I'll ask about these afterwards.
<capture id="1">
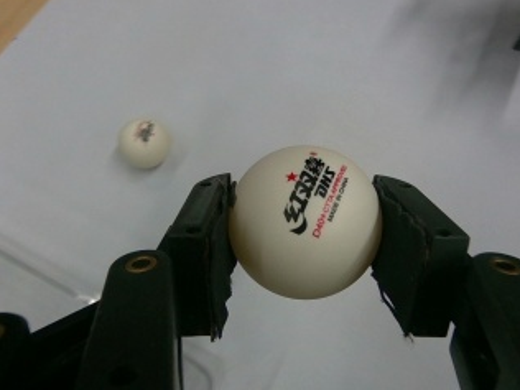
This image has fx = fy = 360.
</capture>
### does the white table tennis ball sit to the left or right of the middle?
left

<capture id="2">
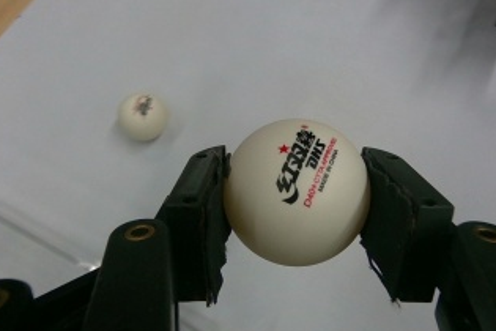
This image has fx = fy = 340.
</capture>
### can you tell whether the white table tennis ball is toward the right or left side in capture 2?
left

